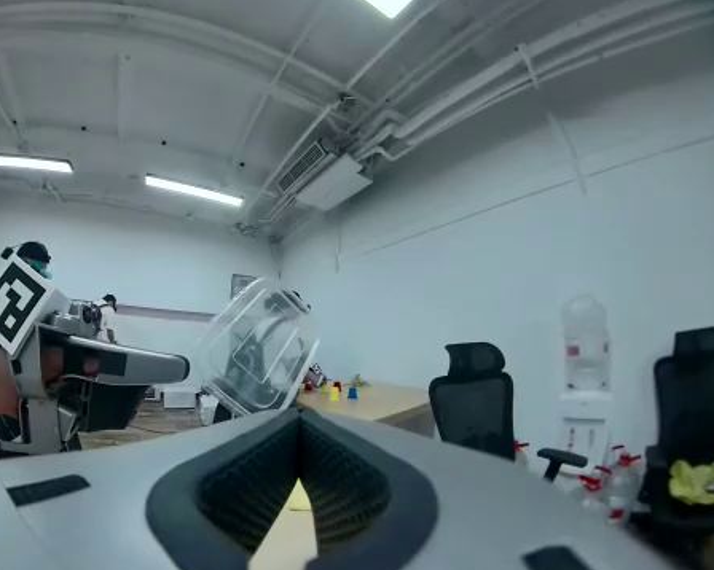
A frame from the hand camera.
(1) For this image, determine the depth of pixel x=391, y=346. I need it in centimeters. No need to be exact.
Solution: 231 centimeters
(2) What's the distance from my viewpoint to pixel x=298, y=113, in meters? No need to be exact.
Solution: 2.22 meters
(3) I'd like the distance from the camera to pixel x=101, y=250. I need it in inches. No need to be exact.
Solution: 91 inches
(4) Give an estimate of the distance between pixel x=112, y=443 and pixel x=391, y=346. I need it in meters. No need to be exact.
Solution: 2.85 meters
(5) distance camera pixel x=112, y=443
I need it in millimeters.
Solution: 1200 millimeters
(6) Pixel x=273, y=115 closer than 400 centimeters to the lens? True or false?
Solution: True
